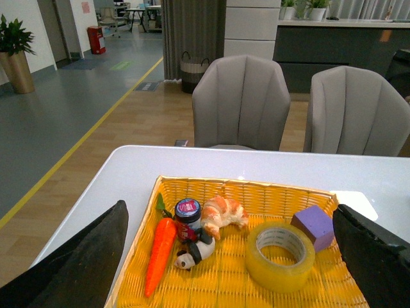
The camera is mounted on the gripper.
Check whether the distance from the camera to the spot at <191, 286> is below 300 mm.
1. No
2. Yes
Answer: 1
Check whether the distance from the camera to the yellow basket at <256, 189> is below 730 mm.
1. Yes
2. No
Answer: 1
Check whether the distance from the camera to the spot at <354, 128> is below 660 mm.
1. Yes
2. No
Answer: 2
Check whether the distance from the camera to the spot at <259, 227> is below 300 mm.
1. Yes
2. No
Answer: 2
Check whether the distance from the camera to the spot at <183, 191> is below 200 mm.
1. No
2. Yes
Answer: 1
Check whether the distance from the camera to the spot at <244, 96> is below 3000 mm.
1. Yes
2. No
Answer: 1
